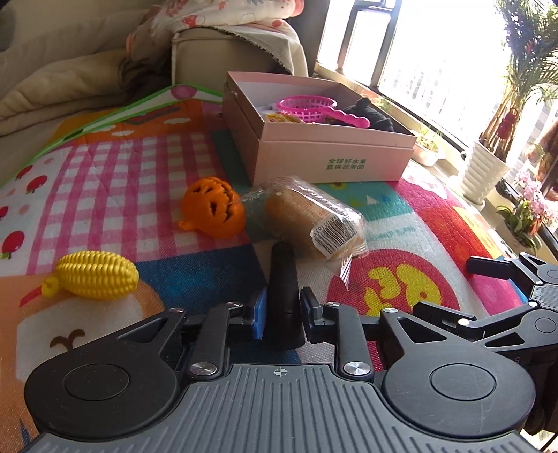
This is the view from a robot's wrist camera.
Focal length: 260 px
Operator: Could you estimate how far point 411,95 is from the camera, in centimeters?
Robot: approx. 205cm
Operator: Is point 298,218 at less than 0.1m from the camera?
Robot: no
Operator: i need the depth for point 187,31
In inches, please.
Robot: approx. 14in
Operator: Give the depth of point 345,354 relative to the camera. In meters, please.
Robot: approx. 0.07m
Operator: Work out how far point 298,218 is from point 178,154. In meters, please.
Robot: approx. 0.18m
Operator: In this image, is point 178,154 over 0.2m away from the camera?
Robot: yes
